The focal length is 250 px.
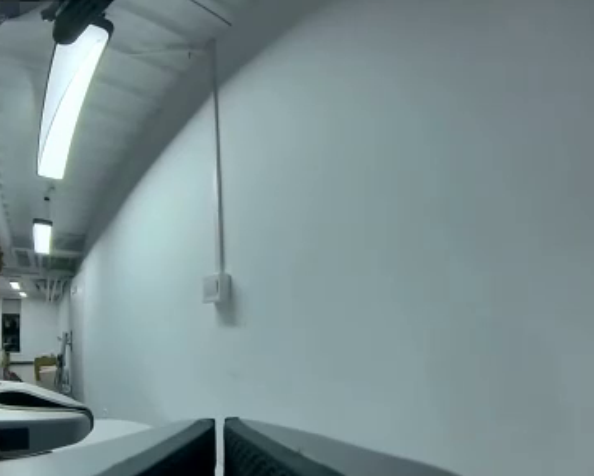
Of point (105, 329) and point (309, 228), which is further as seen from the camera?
point (105, 329)

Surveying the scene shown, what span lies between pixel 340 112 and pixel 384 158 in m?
0.17

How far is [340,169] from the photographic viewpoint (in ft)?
1.86

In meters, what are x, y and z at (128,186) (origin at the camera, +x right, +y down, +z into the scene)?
(-1.101, -0.412, 1.455)

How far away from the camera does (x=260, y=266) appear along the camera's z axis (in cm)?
64.1

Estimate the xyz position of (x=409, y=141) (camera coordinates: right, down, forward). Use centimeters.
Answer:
(21.7, -18.5, 48.9)

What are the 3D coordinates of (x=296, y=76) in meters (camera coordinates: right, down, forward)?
(0.021, -0.466, 0.706)

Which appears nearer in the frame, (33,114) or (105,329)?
(33,114)

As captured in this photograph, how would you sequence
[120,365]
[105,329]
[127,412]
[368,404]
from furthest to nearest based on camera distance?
[105,329]
[120,365]
[127,412]
[368,404]

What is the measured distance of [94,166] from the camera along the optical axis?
1580 mm

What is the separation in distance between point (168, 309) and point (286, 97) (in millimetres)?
851

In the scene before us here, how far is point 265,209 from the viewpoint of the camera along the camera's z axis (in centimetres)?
67.5

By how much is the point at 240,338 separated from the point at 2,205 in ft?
9.49

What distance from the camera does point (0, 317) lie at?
2.04m

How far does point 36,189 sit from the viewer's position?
1.52 metres

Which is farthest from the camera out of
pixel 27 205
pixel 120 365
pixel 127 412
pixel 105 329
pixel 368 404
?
pixel 27 205

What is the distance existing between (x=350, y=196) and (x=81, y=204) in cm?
268.9

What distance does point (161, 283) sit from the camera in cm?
93.6

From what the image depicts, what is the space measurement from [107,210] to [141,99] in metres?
1.08

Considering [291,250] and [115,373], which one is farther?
[115,373]

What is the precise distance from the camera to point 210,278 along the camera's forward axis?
0.68 meters

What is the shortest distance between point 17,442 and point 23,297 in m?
5.07

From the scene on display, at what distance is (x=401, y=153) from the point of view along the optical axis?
49.5 cm
